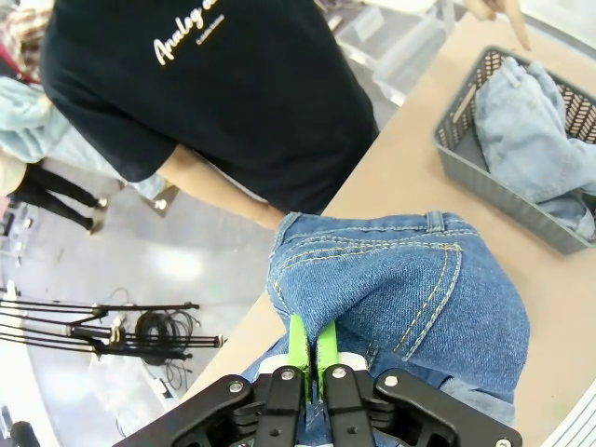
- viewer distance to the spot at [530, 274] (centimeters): 45
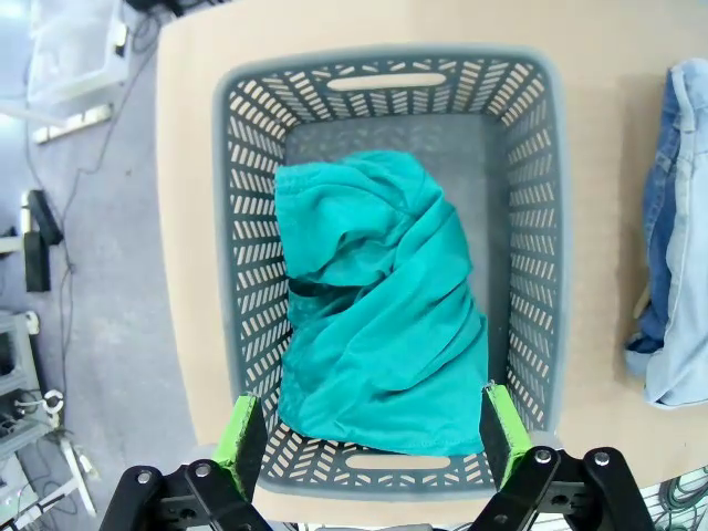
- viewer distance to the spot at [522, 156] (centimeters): 29
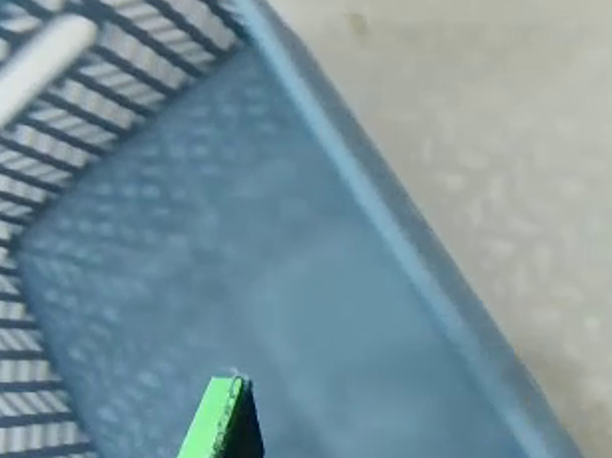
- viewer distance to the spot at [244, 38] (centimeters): 34
